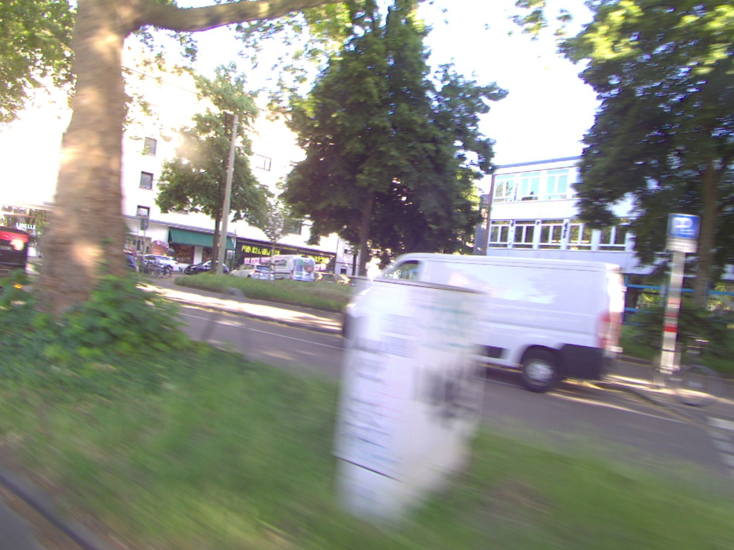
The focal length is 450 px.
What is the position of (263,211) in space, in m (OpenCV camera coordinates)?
(-5.72, -3.38, 25.50)

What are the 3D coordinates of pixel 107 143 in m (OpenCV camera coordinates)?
(-3.05, -1.48, 5.50)

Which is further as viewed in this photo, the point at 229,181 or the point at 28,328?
the point at 229,181

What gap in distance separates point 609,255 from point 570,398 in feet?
90.7

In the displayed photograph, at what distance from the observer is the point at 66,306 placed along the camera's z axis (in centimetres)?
517

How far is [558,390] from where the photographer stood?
7710 millimetres

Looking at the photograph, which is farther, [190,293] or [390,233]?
[390,233]

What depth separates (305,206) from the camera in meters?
19.4

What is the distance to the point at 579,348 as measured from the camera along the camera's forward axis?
6959 mm

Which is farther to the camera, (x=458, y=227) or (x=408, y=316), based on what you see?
(x=458, y=227)

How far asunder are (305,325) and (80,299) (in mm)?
8024

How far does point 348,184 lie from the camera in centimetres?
1753

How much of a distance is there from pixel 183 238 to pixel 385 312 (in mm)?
43245

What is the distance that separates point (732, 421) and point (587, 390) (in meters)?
2.13

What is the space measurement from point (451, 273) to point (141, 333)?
17.1 feet

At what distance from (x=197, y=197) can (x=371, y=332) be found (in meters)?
29.0

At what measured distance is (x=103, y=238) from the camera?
538cm

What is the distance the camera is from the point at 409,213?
18.8 m

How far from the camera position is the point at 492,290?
7.84m

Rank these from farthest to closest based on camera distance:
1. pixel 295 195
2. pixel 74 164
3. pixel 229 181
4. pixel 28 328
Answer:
pixel 229 181 → pixel 295 195 → pixel 74 164 → pixel 28 328

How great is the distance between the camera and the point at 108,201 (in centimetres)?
544

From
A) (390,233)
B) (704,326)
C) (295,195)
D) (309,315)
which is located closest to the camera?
(704,326)

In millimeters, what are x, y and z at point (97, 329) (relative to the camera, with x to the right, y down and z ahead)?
(-2790, 546, 4791)
